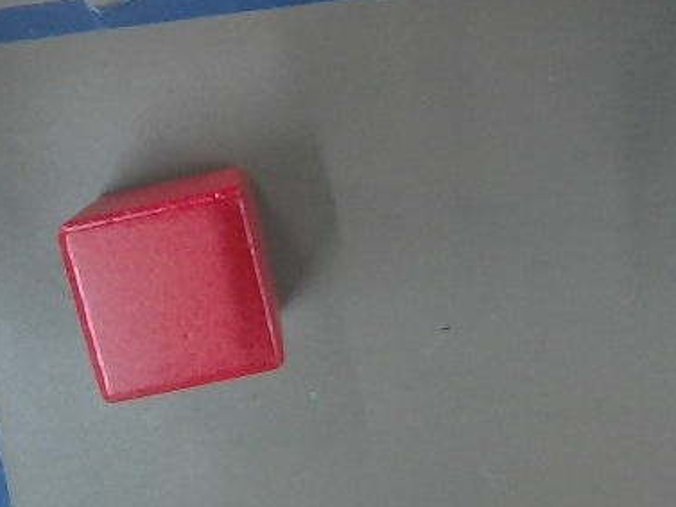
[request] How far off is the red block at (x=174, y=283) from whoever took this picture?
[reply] Roughly 20.4 cm from the viewpoint.
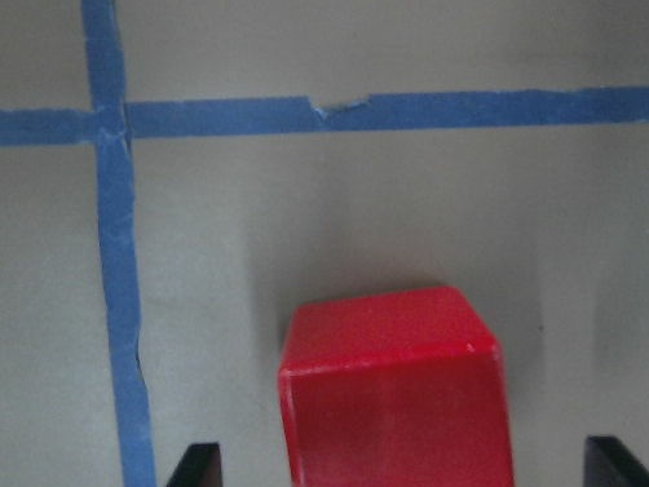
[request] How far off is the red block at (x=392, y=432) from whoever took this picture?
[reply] Roughly 12.6 cm from the viewpoint.
